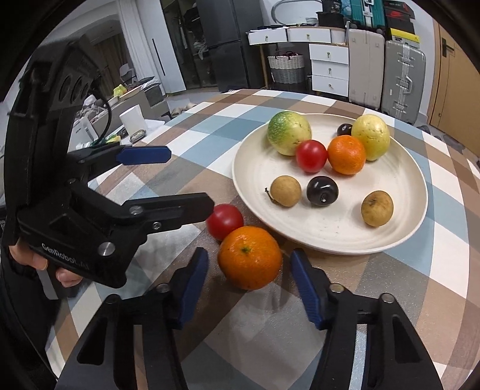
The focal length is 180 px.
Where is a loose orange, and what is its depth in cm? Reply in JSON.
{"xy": [250, 257], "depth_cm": 10.5}
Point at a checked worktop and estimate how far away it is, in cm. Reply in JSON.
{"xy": [255, 330], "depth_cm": 10.3}
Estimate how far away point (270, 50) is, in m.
1.514
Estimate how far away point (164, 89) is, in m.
2.829
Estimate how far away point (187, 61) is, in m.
2.113
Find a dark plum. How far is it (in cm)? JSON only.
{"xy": [322, 190], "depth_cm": 13.8}
